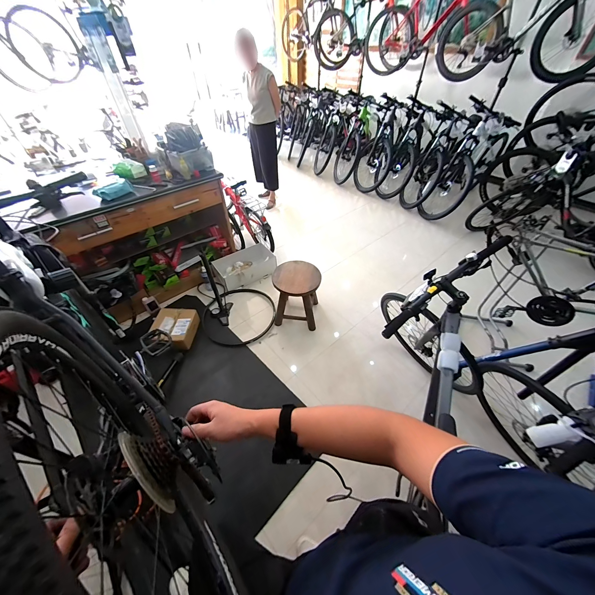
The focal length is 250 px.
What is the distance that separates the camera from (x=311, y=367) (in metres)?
1.73

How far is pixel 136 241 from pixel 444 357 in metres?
2.34

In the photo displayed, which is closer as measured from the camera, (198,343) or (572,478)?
(572,478)

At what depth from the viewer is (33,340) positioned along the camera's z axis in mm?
394

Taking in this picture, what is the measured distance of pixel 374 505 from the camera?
438 millimetres

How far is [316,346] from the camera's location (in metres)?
1.94

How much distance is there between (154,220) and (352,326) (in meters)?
1.67

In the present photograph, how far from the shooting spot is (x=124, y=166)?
1783mm

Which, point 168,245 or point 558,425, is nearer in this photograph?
point 558,425

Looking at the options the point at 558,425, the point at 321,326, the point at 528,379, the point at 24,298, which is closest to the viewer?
the point at 24,298

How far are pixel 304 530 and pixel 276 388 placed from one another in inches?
27.12

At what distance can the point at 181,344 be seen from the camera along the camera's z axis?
1781 mm

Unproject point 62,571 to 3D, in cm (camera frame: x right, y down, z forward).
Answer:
(-14.6, 17.0, 15.6)

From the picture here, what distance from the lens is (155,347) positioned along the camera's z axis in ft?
3.16

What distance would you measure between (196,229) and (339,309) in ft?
5.06

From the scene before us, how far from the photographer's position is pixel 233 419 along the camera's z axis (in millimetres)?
431

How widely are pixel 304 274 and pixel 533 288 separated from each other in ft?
4.37

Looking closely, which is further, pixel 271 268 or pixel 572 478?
pixel 271 268

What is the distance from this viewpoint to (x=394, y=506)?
43.5 cm

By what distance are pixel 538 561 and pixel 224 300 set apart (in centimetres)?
207.0

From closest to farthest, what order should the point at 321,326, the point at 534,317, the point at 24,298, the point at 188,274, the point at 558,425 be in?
the point at 24,298 → the point at 558,425 → the point at 534,317 → the point at 321,326 → the point at 188,274

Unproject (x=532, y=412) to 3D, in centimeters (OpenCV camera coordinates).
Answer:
(109.3, 53.3, 116.4)

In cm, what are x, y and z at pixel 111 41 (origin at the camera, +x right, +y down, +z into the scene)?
(-113.5, -156.4, 153.3)
